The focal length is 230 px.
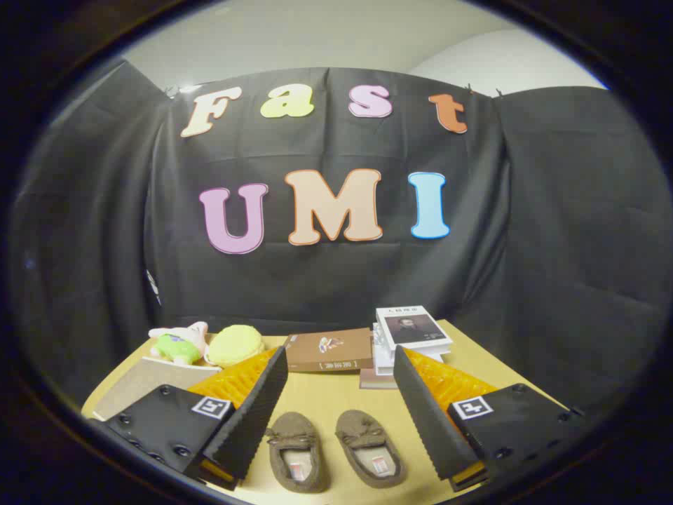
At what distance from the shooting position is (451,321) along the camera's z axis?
90.6 centimetres

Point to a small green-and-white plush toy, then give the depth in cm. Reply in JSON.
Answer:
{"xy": [180, 344], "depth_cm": 48.3}

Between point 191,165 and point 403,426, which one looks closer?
point 403,426

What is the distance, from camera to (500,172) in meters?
0.83

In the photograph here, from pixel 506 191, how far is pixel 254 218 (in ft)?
3.73

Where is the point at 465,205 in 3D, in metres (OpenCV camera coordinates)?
(0.545, -0.236, 0.856)

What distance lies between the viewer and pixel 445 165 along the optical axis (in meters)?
0.85

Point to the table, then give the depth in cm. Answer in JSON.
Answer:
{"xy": [323, 396], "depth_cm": 43.6}

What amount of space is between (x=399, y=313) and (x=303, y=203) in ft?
1.88

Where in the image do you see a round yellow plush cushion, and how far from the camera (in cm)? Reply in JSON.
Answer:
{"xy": [235, 344], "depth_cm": 51.8}

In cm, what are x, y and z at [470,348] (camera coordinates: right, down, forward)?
(42.7, 35.0, 58.5)

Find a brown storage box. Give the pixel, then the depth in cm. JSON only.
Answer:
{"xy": [329, 349], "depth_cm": 56.7}

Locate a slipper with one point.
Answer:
(371, 447)

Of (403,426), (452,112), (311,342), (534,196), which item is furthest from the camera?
(452,112)

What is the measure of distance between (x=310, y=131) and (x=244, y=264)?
0.68 m

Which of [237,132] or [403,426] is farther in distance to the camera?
[237,132]

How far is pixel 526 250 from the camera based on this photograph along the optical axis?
30.57 inches

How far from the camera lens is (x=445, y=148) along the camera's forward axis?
2.792 feet

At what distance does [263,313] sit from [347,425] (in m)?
0.71

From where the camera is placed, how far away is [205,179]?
824 millimetres

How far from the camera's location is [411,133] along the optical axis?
0.84 metres

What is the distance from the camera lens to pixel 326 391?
45.7 centimetres
